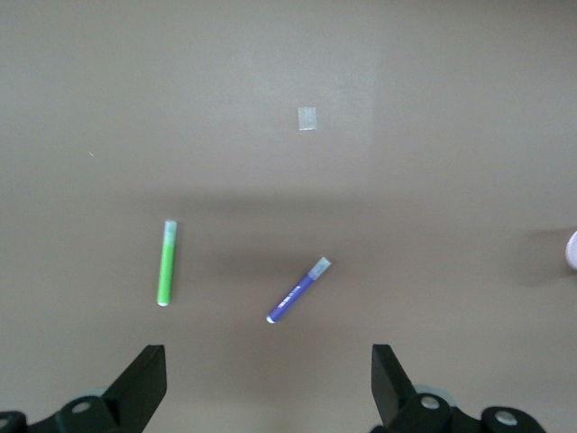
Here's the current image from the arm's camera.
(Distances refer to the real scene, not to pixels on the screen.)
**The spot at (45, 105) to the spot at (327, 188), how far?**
My estimate is 40.9 cm.

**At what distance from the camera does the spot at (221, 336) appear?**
Estimated at 57.1 cm.

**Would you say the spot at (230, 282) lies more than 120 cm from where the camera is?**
No.

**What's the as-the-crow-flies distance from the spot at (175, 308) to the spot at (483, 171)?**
Straight line: 51.5 cm.

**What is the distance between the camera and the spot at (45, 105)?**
Looks like 47.7 cm.

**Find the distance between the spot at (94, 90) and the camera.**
It's 47.4 cm away.

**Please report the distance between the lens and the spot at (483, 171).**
That's 50.9 cm.

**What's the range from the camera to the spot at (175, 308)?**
Its depth is about 55.6 cm.

